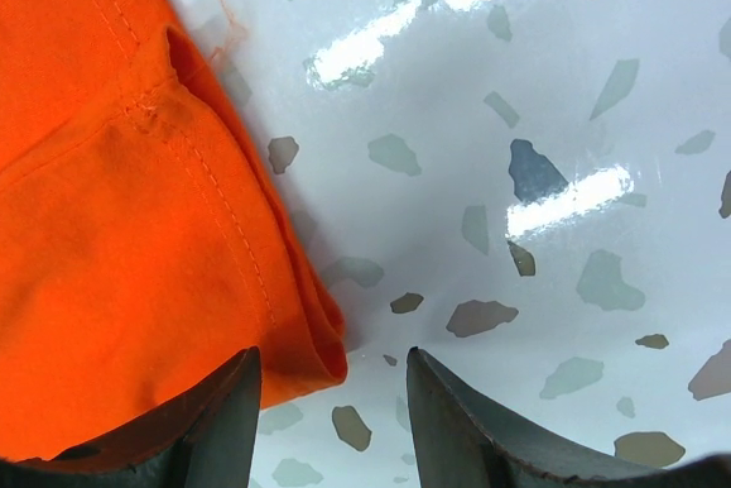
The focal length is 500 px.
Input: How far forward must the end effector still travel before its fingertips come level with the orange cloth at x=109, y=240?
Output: ~34 millimetres
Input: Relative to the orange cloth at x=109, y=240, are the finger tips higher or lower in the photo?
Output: lower
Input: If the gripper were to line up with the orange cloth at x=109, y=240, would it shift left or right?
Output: left
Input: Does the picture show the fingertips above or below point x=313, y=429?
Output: above
